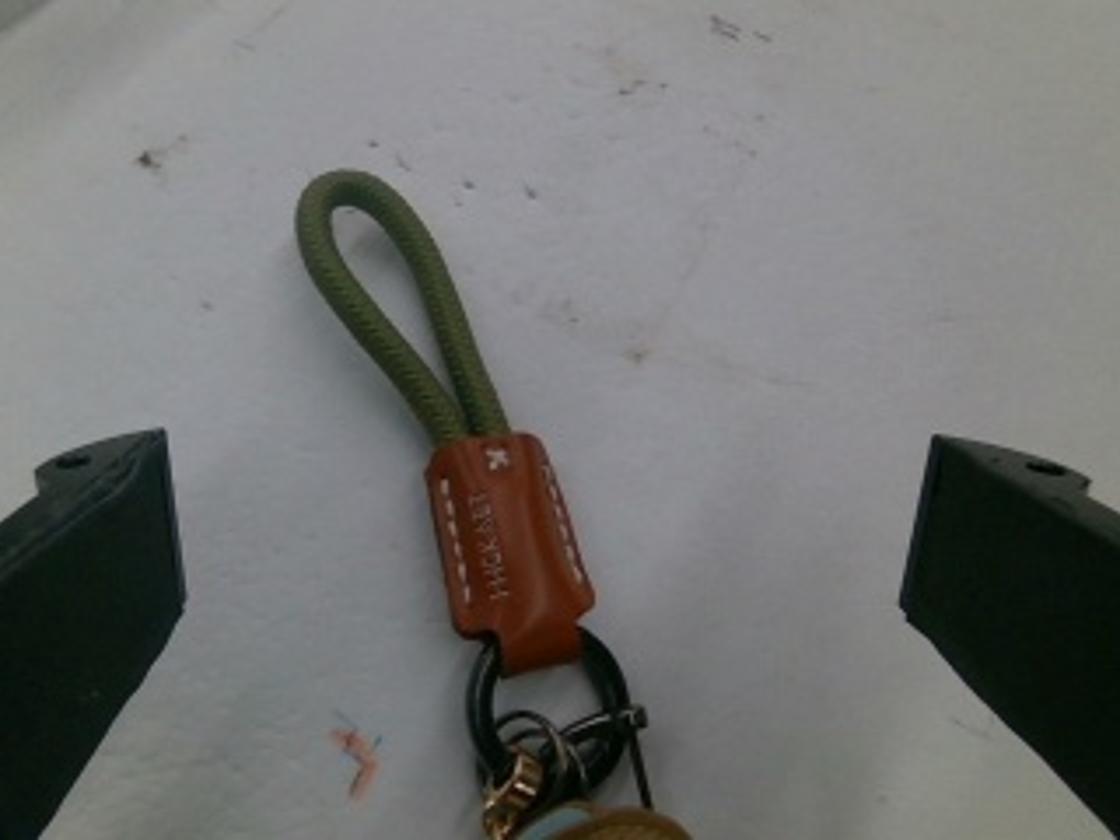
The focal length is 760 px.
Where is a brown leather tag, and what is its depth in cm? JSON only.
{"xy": [519, 586], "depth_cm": 12.3}
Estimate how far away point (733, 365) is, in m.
0.156
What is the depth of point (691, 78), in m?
0.188
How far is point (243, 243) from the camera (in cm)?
16.9
